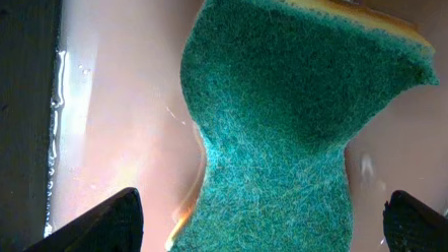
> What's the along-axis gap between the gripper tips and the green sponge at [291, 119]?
1.5 cm
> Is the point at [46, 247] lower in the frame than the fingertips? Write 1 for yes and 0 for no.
1
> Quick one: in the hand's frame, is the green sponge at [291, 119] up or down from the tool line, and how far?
up: 2.0 cm
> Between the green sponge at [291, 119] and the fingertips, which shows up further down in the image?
the fingertips
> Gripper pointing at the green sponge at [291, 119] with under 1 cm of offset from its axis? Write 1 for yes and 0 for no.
0
